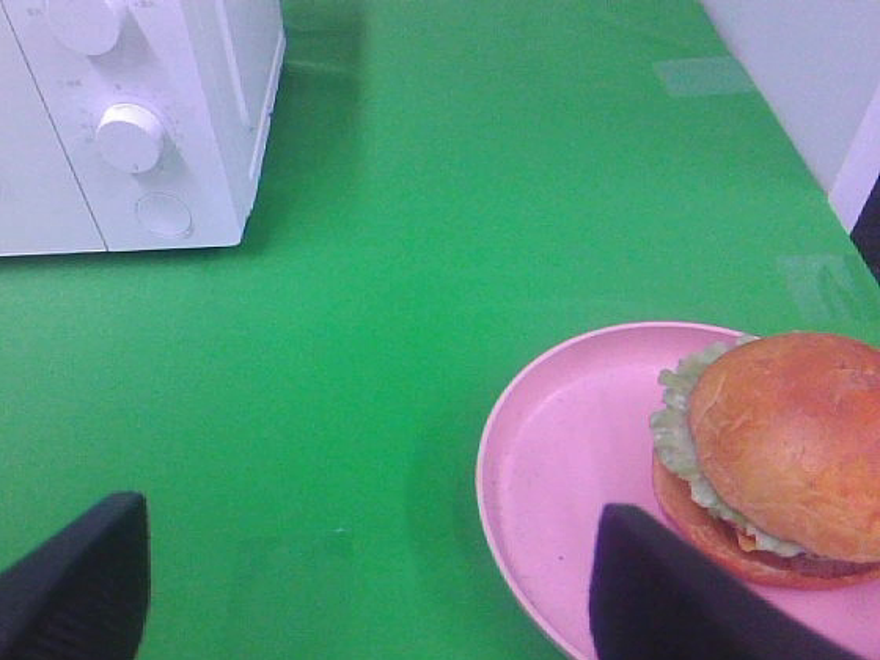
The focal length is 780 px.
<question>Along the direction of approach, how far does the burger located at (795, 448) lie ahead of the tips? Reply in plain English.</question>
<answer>Along the gripper's pointing direction, the burger located at (795, 448) lies ahead of the fingertips by 15.6 cm.</answer>
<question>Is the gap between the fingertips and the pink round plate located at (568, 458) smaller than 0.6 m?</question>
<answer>yes</answer>
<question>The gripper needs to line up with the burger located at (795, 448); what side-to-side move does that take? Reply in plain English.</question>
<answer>Measured sideways from the fingers, the position of the burger located at (795, 448) is 15.7 cm right.</answer>
